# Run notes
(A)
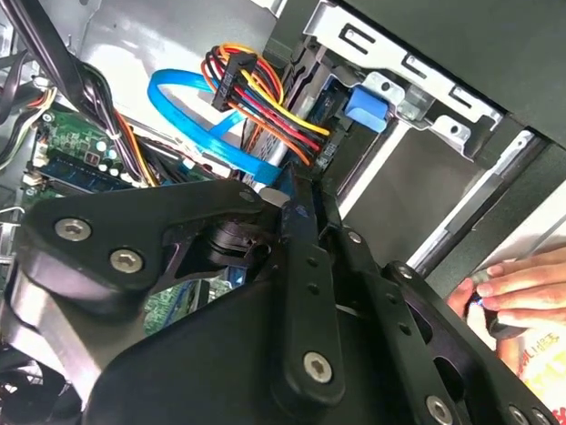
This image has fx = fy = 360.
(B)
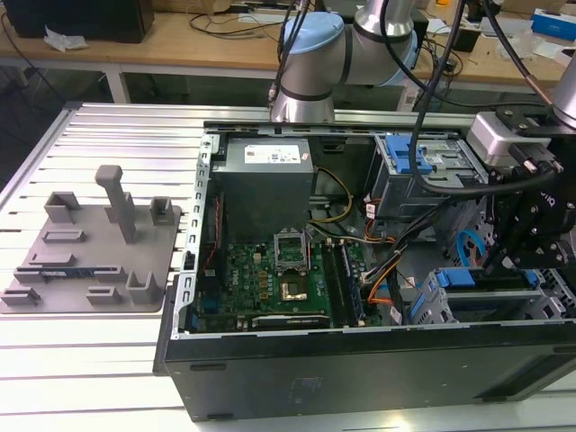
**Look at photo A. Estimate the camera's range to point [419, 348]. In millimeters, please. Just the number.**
78

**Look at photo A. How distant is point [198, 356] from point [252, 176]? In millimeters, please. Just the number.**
105

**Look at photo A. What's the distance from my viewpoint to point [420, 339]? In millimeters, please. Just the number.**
81

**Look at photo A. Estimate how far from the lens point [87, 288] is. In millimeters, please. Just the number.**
64

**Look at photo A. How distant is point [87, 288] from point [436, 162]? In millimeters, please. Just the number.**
193

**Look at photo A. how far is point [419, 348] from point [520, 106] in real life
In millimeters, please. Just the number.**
101

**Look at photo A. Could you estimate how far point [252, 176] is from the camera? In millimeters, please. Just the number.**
160

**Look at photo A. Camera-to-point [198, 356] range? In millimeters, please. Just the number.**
63

